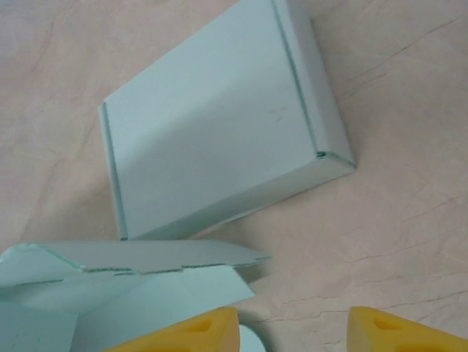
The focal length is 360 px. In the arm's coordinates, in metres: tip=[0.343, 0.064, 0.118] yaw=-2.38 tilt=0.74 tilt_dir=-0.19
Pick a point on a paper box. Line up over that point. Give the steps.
Paper box: pixel (228, 128)
Where the gripper would land: (387, 279)
Offset right in the image: about -0.070 m
Offset up in the image: about 0.080 m
Image right, in the arm's axes = (cos(yaw), sin(yaw)) = (cos(-2.38), sin(-2.38)) = (-0.724, -0.690)
Image up, in the arm's axes = (-sin(yaw), cos(yaw)) = (0.690, -0.724)
Move = offset right * image right + offset up * image up = -0.070 * (-0.724, -0.690) + 0.080 * (0.690, -0.724) = (0.106, -0.010) m
Target = tip + move = (0.343, 0.064) + (0.106, -0.010) = (0.449, 0.054) m
Length of the move = sqrt(0.106^2 + (-0.010)^2) = 0.106 m
Lined up already (within 0.02 m)? 0.106 >= 0.02, so no
